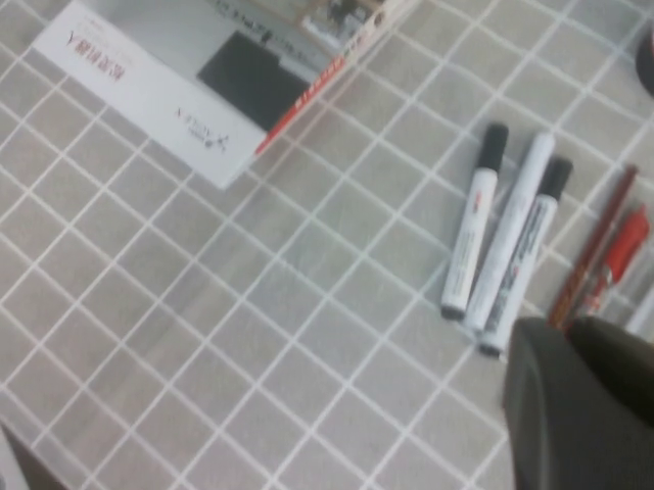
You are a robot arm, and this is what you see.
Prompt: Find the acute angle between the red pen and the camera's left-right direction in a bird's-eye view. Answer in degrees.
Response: 56 deg

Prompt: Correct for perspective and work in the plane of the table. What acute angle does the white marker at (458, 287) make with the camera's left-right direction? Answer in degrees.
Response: 73 deg

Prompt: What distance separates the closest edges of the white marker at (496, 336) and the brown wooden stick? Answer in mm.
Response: 19 mm

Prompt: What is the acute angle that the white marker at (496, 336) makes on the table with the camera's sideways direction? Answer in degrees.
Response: 66 deg

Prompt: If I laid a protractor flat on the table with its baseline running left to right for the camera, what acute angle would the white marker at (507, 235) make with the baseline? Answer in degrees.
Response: 66 deg

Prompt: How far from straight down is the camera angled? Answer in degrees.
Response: 19 deg

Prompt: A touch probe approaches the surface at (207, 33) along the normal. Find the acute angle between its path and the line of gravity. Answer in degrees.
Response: 1 deg

